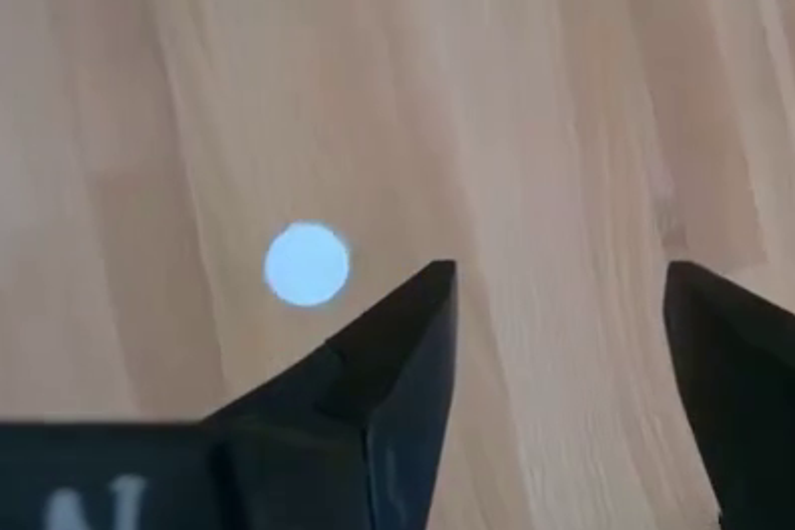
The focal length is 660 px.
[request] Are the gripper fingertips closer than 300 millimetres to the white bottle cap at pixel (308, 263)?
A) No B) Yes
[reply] B
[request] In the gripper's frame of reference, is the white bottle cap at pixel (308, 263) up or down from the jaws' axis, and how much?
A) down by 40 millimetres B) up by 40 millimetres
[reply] A
